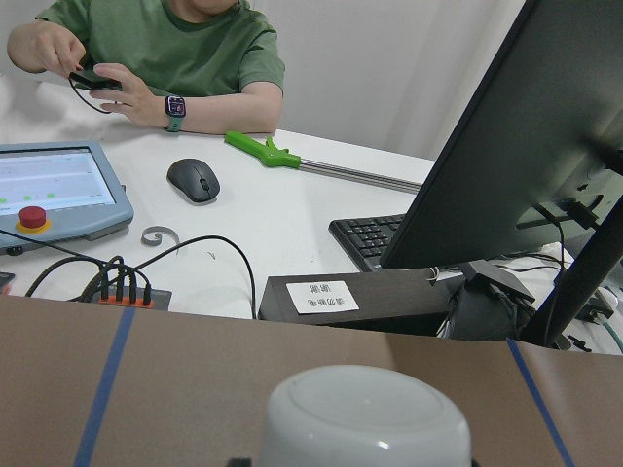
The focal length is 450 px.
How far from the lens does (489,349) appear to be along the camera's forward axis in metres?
0.485

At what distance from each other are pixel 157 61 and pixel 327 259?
0.609m

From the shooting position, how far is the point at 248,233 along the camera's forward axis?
28.05 inches

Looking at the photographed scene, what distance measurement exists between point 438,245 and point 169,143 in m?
0.581

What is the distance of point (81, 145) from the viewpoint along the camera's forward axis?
0.722m

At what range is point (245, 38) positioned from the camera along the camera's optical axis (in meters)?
1.015

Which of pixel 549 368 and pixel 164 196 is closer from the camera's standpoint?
pixel 549 368

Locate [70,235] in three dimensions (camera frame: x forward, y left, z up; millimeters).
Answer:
(570, 307, -5)

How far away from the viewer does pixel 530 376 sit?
0.470 metres

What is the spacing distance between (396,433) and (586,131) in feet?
1.434

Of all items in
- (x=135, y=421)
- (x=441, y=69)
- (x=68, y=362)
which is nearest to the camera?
(x=135, y=421)

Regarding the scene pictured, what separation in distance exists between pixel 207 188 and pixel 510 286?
50.6 centimetres

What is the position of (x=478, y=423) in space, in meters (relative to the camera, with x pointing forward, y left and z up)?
(0.405, -0.149, -0.173)

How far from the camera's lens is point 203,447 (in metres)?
0.326

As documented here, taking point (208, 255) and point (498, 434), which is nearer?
point (498, 434)

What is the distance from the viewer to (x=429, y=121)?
2091 millimetres

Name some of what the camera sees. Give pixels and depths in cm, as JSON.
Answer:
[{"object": "pale cup", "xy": [369, 416], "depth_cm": 18.0}]

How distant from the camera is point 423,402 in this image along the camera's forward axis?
0.645ft
